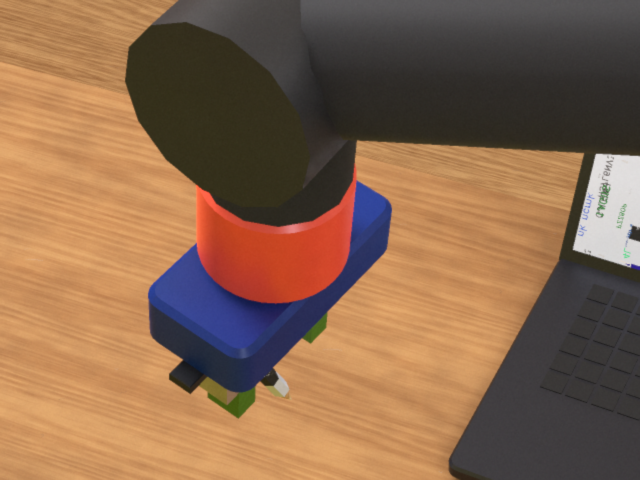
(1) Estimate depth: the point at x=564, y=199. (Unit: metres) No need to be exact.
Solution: 2.5
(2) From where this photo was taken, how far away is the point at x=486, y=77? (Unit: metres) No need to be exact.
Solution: 0.6
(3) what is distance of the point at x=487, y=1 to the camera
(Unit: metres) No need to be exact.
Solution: 0.6
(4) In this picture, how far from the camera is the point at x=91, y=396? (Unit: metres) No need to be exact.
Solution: 1.2
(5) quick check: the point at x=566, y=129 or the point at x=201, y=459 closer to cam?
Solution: point at x=566, y=129
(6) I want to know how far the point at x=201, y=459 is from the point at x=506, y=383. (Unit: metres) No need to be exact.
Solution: 0.2
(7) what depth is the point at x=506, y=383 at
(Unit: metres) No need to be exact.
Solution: 1.2
